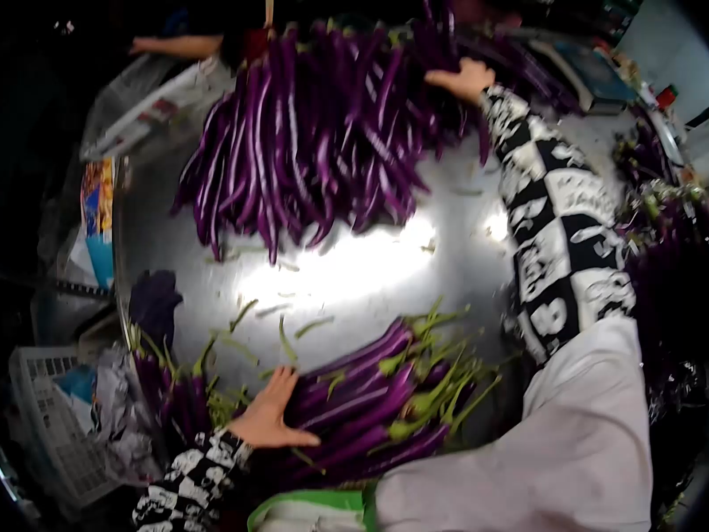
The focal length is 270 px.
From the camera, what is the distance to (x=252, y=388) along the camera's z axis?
0.469 meters

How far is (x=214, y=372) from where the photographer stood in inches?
19.42

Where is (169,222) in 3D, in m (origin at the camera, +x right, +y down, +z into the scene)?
(-0.453, -0.106, 0.553)

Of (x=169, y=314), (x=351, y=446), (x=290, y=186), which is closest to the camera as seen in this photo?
(x=351, y=446)

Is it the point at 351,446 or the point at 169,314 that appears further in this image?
the point at 169,314

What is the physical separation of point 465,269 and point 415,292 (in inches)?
4.31

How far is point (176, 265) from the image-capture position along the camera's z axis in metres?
0.525

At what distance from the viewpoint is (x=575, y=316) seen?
0.142 m

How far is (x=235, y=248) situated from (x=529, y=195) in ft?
1.682

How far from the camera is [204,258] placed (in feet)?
1.712

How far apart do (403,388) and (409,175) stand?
335mm

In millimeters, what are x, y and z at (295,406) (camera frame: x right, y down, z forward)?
(-101, 242, 416)

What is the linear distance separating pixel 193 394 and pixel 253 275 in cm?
29.8

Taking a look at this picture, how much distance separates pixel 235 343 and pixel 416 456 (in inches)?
15.32

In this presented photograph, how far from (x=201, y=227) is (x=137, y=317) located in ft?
0.900

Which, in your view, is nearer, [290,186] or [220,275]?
[290,186]

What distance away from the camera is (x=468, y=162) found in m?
0.514

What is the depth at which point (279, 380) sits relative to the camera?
43.4 centimetres

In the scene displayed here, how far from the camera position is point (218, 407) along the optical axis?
47.0 centimetres

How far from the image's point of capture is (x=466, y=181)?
0.509 m

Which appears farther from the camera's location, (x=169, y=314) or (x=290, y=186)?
(x=169, y=314)

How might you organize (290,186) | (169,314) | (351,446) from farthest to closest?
(169,314)
(290,186)
(351,446)

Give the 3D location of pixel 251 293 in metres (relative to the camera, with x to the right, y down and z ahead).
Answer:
(-0.202, 0.054, 0.505)
